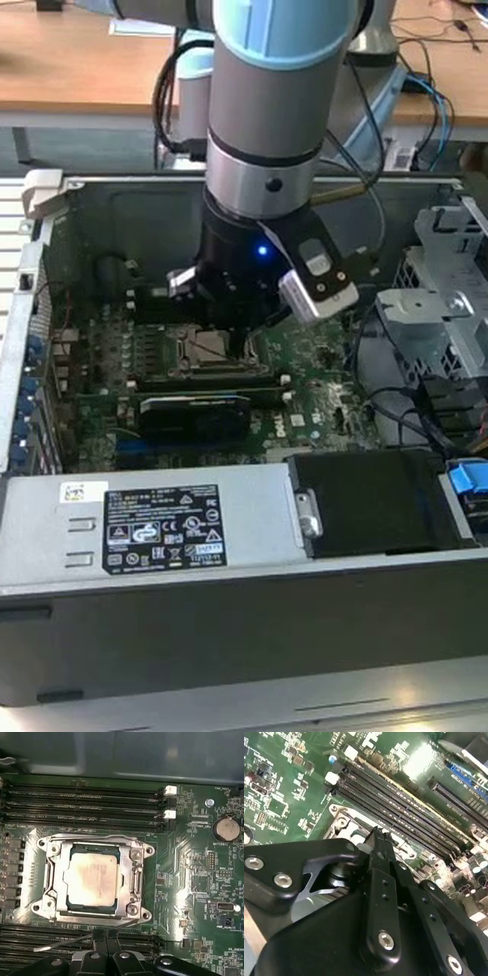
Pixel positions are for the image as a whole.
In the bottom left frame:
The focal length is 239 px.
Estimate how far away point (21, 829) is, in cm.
21.1
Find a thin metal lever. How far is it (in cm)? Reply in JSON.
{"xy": [61, 943], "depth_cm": 19.9}
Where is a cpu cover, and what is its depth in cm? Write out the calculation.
Position in the image: (135, 876)
Opposite edges: (45, 876), (143, 882)
Apparent span = √((143 - 45)² + (882 - 876)²) = 98 px
Actual span ≈ 8.3 cm
Depth = focal length × actual span / apparent span = 239 × 8.3 / 98 = 20.2 cm
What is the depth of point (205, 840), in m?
0.21
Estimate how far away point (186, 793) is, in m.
0.21
